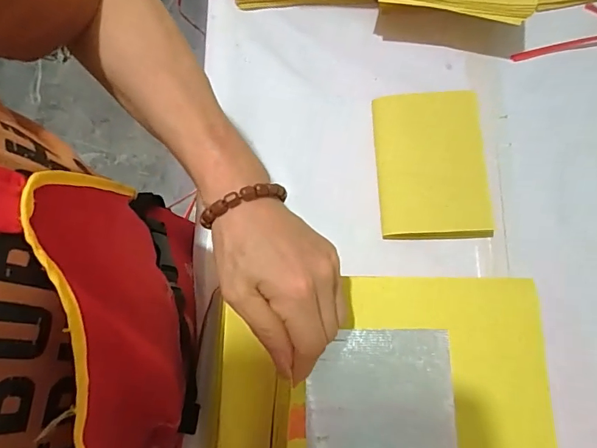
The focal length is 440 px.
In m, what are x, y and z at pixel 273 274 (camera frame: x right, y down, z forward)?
(-0.014, 0.028, 0.237)

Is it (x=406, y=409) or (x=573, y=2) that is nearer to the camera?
(x=406, y=409)

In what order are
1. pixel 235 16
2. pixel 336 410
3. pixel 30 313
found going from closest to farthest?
pixel 30 313
pixel 336 410
pixel 235 16

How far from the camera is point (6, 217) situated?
164mm

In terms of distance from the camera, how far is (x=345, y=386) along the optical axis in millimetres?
303

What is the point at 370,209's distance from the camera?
1.674 ft

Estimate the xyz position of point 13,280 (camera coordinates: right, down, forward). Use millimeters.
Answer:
(-110, 22, 169)

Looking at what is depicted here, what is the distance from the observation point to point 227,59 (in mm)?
496

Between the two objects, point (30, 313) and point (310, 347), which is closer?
point (30, 313)

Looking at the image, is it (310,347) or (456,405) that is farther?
(456,405)

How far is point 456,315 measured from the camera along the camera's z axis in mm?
316

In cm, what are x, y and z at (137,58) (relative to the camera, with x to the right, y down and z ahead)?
(-10.2, -10.5, 27.6)

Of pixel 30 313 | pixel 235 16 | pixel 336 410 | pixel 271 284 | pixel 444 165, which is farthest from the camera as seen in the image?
pixel 235 16

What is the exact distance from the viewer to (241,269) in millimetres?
244

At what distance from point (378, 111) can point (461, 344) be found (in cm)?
27.0

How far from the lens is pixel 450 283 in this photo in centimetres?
32.0

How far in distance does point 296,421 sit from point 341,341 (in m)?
0.06

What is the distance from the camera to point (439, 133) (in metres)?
0.46

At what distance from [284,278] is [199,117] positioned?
11.8 cm

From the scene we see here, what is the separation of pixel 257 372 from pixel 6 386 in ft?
0.53

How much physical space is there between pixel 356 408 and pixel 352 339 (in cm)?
4.6

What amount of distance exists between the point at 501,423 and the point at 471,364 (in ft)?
0.14

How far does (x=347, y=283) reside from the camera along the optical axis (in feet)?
1.05
